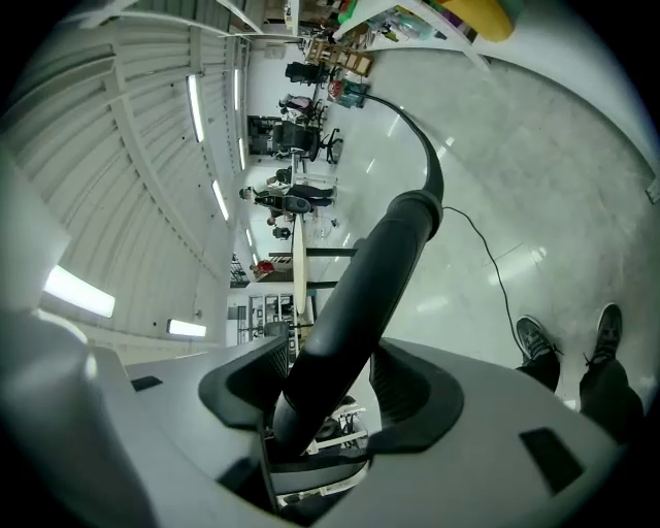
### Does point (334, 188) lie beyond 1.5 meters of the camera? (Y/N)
Y

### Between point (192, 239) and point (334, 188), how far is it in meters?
2.95

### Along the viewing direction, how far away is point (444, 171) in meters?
0.75

